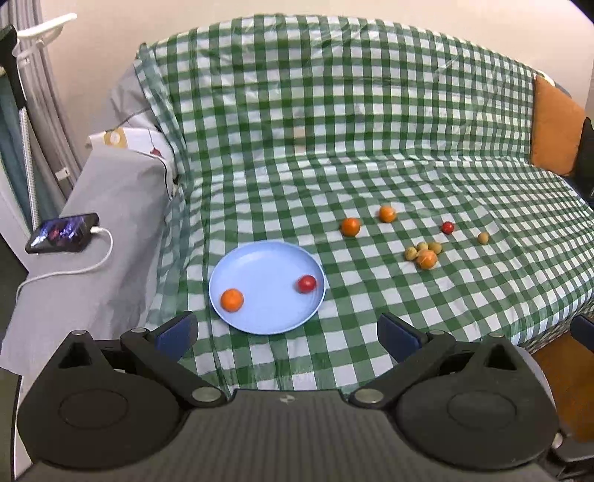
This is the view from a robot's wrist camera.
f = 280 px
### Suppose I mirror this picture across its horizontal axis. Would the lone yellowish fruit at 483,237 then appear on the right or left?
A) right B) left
A)

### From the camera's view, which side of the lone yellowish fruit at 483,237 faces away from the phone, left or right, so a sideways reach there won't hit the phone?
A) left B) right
B)

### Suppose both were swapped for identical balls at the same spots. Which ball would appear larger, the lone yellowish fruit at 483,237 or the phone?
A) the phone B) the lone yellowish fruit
A)

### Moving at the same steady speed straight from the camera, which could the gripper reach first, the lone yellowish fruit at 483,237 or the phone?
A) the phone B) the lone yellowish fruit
A)

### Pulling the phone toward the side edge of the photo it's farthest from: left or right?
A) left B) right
B)

